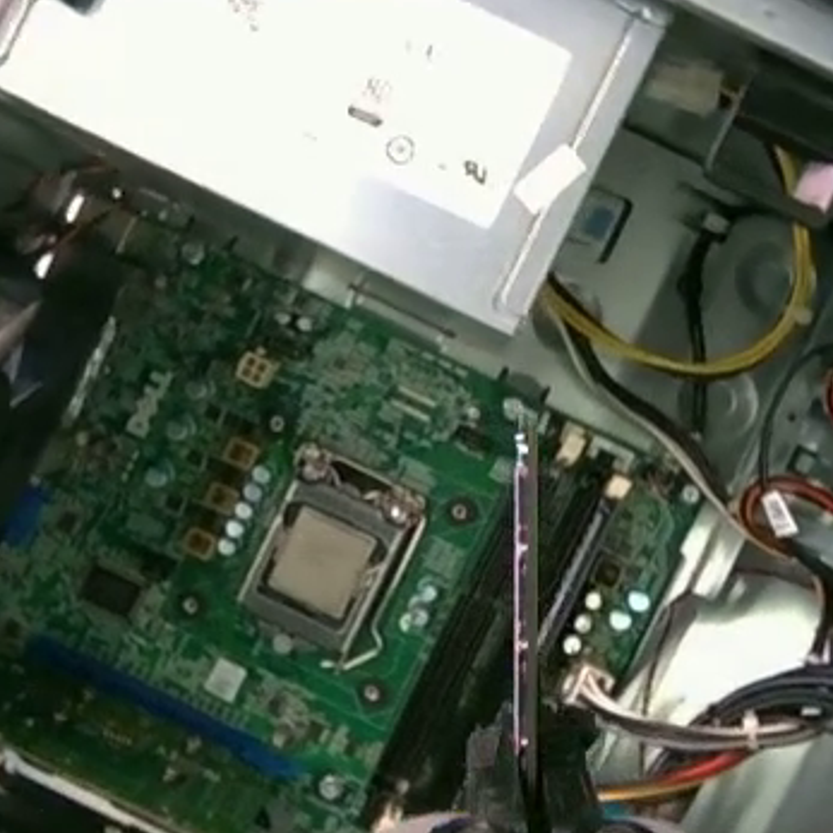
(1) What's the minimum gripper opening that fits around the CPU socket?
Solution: I'd say 5 centimetres.
